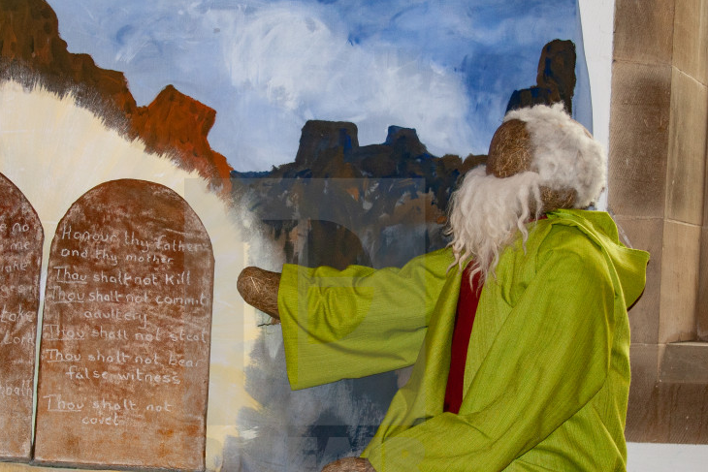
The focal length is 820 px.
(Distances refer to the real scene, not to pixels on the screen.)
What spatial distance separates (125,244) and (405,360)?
3.19ft

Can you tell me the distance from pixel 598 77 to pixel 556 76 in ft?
0.59

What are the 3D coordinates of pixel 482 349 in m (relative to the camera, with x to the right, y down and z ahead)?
(0.35, 0.31, 2.23)

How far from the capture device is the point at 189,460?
257 cm

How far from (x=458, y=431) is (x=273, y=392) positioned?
80 cm

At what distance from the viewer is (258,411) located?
2643 mm

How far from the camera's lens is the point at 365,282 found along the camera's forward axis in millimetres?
2559

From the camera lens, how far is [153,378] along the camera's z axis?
2565 millimetres

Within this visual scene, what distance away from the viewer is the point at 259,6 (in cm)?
273

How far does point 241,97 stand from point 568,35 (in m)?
1.14

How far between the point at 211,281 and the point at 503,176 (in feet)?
3.27

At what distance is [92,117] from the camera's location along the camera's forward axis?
2.62 metres

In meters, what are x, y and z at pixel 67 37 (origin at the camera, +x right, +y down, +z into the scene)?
(-0.93, -0.64, 2.63)

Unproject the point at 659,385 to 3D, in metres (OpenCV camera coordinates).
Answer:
(1.08, 0.53, 2.93)

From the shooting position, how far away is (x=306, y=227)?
269cm

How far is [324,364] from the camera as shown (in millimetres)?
2548

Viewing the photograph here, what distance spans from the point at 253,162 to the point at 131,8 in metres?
0.63

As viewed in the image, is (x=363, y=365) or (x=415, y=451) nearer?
(x=415, y=451)

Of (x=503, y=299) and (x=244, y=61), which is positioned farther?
(x=244, y=61)

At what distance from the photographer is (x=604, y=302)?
213cm
